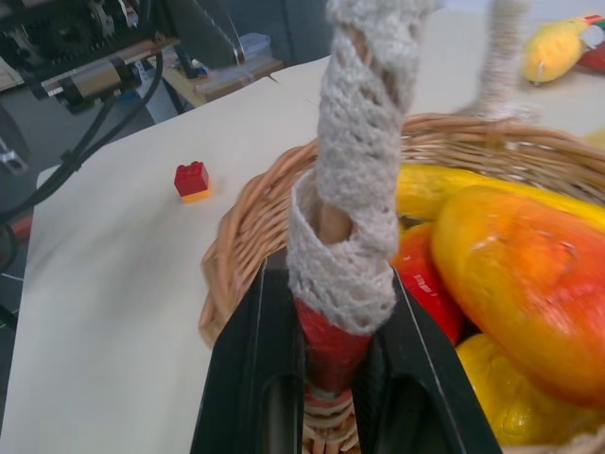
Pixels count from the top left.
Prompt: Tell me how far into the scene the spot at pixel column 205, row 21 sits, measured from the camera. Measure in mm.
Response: 138

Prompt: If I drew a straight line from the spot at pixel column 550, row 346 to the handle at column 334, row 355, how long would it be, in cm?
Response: 9.2

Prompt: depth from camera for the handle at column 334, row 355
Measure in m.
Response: 0.065

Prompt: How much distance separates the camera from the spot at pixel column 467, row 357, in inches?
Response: 5.8

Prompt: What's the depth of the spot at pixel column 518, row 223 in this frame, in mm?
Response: 138

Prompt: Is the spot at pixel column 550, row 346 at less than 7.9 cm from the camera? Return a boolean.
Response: False

